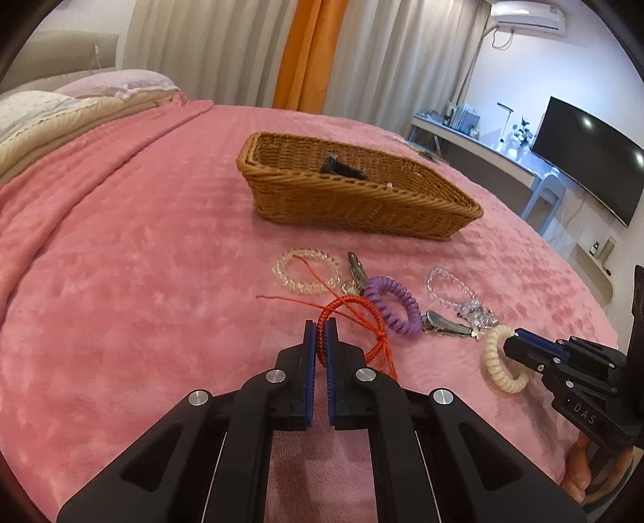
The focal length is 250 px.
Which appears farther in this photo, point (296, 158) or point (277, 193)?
point (296, 158)

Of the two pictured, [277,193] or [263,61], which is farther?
[263,61]

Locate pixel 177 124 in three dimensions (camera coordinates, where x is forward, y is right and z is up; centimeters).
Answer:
(55.0, -42.6, 41.9)

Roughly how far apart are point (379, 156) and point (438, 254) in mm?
194

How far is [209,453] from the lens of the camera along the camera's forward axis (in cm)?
5.1

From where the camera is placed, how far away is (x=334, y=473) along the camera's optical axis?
8.7 cm

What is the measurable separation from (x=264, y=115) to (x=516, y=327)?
1.11 meters

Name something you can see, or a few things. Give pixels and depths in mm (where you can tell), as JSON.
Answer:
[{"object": "red braided cord bracelet", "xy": [354, 312]}, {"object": "pink blanket", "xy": [141, 262], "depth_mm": 160}, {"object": "crystal bracelet", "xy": [455, 294]}, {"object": "clear bead bracelet", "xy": [306, 272]}, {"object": "purple spiral tie", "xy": [393, 304]}, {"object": "wicker basket", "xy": [354, 201], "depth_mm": 229}]

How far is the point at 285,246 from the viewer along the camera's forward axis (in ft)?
0.71

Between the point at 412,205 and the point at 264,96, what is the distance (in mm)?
1939

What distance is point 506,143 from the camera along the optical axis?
144.5 cm

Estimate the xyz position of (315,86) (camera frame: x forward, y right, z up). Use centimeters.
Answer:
(162.3, -5.4, 145.5)

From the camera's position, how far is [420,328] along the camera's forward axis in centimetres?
16.4

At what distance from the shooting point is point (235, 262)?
0.610ft

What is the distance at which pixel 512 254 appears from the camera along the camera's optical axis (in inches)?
13.39

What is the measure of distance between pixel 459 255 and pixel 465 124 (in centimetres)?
227.7

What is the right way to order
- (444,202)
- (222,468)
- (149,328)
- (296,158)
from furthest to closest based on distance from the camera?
(296,158), (444,202), (149,328), (222,468)

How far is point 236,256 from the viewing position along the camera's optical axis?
19.2cm
